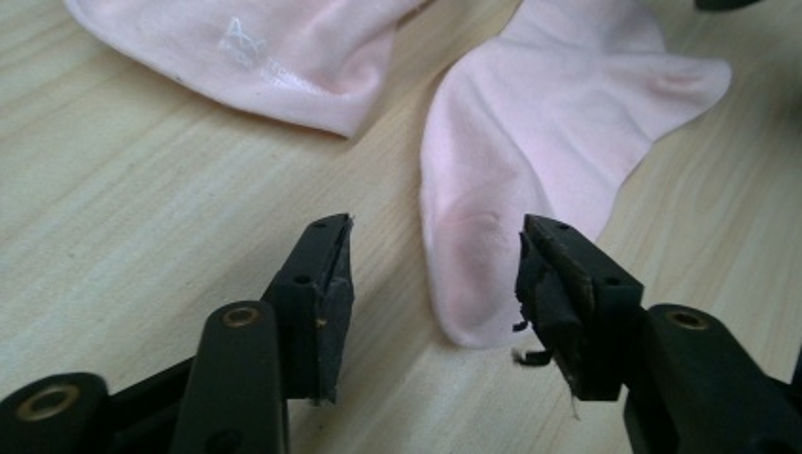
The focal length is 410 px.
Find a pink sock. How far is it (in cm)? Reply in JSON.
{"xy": [558, 101], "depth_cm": 16.6}
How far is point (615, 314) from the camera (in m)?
0.07
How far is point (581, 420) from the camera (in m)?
0.13
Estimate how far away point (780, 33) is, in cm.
24.4
